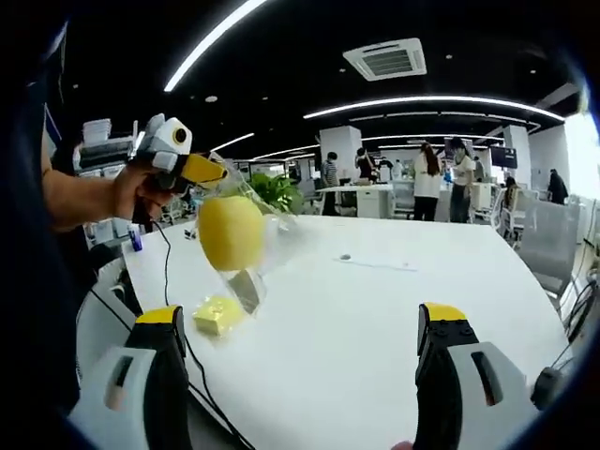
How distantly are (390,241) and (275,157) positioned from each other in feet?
18.080

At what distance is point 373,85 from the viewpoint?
2790 millimetres

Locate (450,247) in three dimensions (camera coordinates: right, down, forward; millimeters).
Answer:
(564, 104, 588)

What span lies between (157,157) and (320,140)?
620.7 centimetres

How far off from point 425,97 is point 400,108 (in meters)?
1.263

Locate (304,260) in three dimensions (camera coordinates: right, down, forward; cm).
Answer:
(1.0, 13.8, 68.1)

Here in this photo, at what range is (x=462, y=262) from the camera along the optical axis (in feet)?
1.533

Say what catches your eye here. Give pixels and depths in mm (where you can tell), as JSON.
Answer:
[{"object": "black cable", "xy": [167, 275]}, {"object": "plant", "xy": [277, 190], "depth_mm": 887}, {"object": "flat yellow silicone block", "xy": [217, 314], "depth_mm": 347}, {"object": "white table", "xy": [375, 309], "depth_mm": 374}, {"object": "clear plastic bag", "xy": [255, 246]}]

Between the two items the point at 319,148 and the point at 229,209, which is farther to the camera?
the point at 319,148

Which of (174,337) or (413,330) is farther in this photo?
(413,330)

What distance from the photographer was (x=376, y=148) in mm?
6099

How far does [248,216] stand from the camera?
175 millimetres

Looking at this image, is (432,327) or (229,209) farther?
(229,209)

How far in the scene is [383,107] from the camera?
3.976 m

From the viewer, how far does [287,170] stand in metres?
5.719

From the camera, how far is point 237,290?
0.598ft

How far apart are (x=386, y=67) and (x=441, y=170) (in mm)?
1543

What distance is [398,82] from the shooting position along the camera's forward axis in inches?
99.24
